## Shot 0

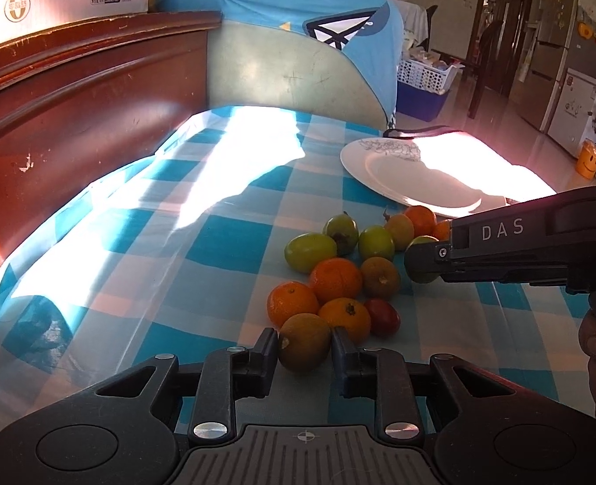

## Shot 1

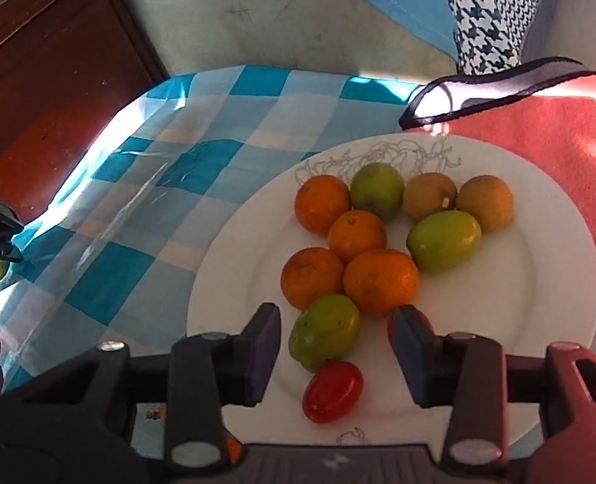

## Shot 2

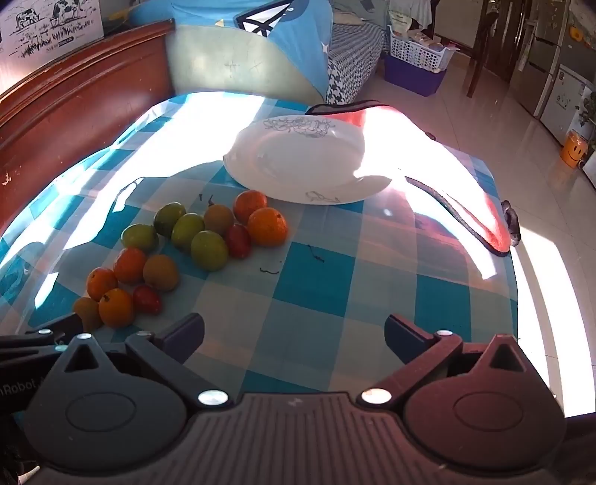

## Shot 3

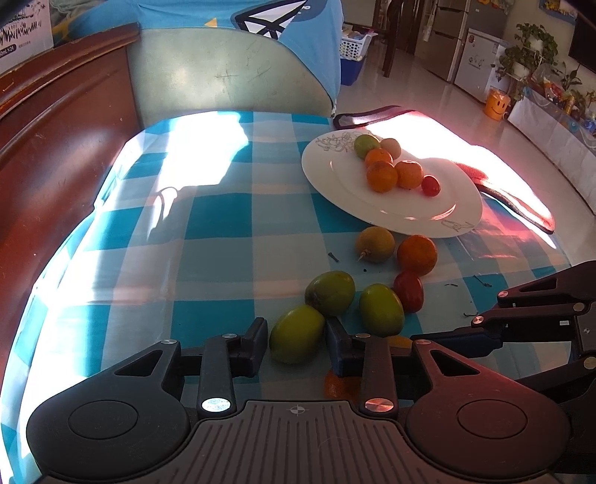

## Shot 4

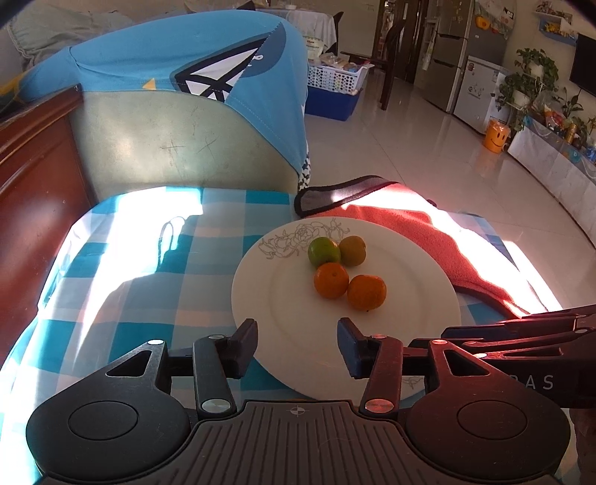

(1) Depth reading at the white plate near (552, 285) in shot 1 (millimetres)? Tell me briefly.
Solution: Estimated at 191 millimeters.
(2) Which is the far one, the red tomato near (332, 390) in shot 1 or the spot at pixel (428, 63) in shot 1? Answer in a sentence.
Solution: I'd go with the spot at pixel (428, 63) in shot 1.
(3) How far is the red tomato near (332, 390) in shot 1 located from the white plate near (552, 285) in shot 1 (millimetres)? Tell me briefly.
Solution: Estimated: 107 millimeters.
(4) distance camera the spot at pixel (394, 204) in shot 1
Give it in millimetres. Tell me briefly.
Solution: Approximately 241 millimeters.
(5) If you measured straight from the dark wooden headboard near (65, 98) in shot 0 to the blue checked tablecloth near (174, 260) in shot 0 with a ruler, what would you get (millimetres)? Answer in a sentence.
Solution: My estimate is 176 millimeters.
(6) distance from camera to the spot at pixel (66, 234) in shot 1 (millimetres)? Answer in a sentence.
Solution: It's roughly 367 millimeters from the lens.
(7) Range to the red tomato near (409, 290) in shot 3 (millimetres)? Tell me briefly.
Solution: Around 177 millimeters.
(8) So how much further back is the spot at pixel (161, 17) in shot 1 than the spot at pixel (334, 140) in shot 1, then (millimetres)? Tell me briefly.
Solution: Around 95 millimeters, I think.
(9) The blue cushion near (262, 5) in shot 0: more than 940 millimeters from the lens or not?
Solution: no
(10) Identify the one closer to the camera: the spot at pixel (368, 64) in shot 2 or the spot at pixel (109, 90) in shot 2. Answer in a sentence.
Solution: The spot at pixel (109, 90) in shot 2 is nearer.
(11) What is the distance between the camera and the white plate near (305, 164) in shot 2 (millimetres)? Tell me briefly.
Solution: 311 millimeters, roughly.
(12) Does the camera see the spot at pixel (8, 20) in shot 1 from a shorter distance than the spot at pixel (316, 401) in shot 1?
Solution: no
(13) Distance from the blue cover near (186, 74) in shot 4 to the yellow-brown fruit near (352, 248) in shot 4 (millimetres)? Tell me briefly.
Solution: Straight line: 263 millimeters.
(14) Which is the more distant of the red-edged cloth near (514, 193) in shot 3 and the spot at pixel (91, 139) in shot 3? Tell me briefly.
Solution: The red-edged cloth near (514, 193) in shot 3.
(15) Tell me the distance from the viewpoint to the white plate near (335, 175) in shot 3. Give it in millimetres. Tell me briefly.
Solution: Roughly 271 millimeters from the viewpoint.
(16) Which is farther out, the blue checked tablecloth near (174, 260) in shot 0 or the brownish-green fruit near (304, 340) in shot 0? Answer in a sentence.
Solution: I'd go with the blue checked tablecloth.
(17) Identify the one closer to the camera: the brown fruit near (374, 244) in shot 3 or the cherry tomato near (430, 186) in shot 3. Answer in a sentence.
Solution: The brown fruit is in front.
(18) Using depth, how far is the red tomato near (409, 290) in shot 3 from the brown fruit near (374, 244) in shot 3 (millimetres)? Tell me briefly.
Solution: Straight line: 43 millimeters.
